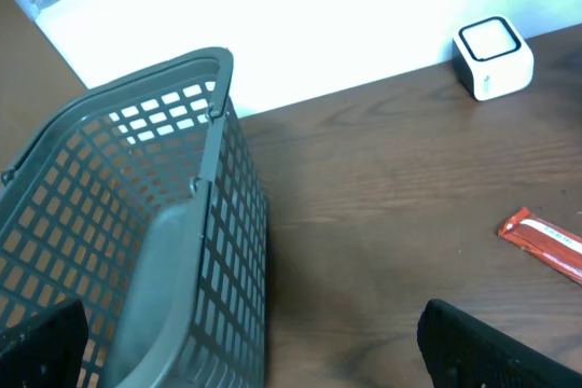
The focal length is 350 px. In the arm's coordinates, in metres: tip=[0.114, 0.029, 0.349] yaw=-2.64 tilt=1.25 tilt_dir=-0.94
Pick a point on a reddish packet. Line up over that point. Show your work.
Reddish packet: pixel (552, 244)
Where the gripper would land: below the picture
Error right in the picture ≈ 0.240 m
Error up in the picture ≈ 0.190 m
Picture right, in the arm's axes = (cos(yaw), sin(yaw)) = (cos(-2.64), sin(-2.64)) = (-0.877, -0.481)
Picture up, in the arm's axes = (-sin(yaw), cos(yaw)) = (0.481, -0.877)
Move = error right × picture right + error up × picture up = 0.240 × (-0.877, -0.481) + 0.190 × (0.481, -0.877) = (-0.119, -0.282) m
New position = tip + move = (0.114, 0.029) + (-0.119, -0.282) = (-0.005, -0.253) m
Length of the move = √((-0.119)² + (-0.282)²) = 0.306 m
Lined up before moving (within 0.02 m)? 0.306 ≥ 0.02, so no
